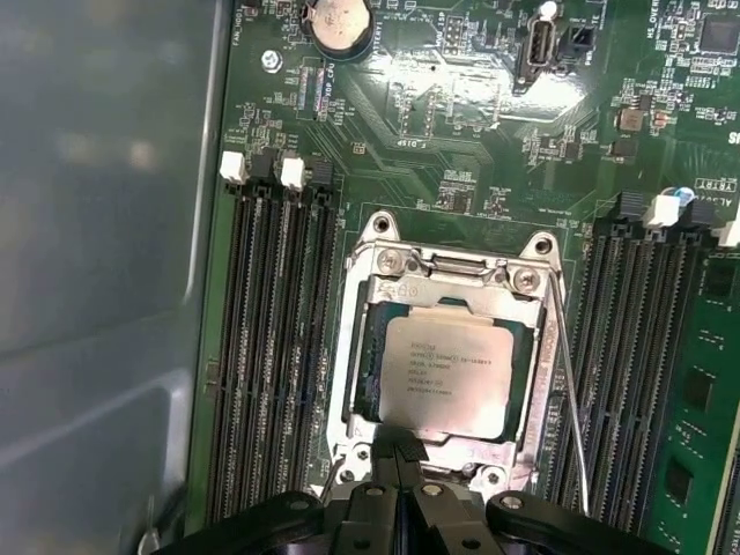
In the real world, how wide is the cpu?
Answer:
about 4.4 cm
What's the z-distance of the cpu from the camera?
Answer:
about 15.8 cm
